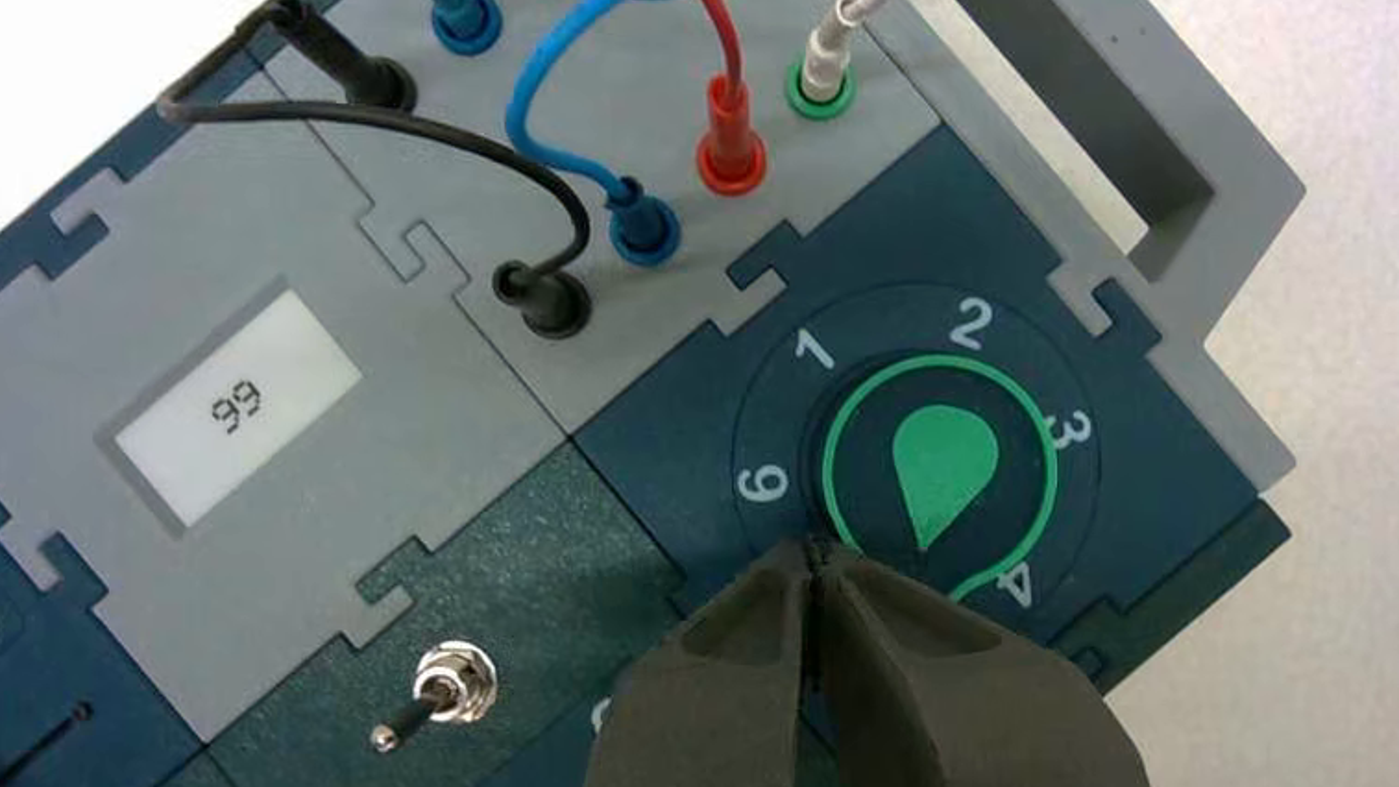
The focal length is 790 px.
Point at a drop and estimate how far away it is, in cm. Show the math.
Location: (947, 460)
Opposite edges: (935, 406), (959, 514)
Apparent span = sqrt((959 - 935)^2 + (514 - 406)^2) = 111 px
Physical span: about 1.9 cm
Distance from the camera = focal length * physical span / apparent span = 790 * 1.9 / 111 = 13.5 cm
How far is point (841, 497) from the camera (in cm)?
13.2
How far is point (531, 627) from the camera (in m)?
0.148
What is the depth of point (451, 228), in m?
0.149
